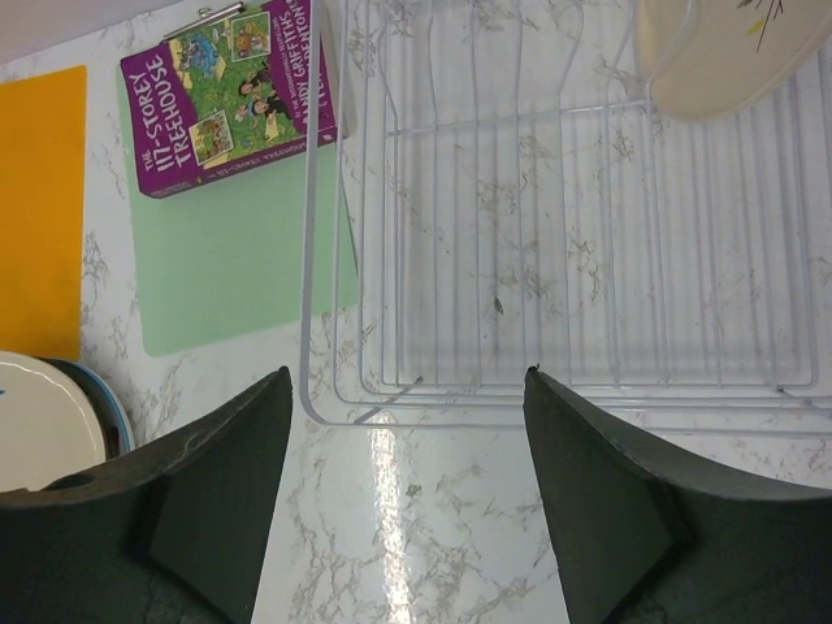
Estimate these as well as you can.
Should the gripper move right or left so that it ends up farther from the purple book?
right

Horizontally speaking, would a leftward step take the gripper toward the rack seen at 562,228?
No

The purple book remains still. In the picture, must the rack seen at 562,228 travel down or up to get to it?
up

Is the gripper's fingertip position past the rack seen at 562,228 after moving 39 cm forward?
Yes

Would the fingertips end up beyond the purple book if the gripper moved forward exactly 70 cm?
Yes

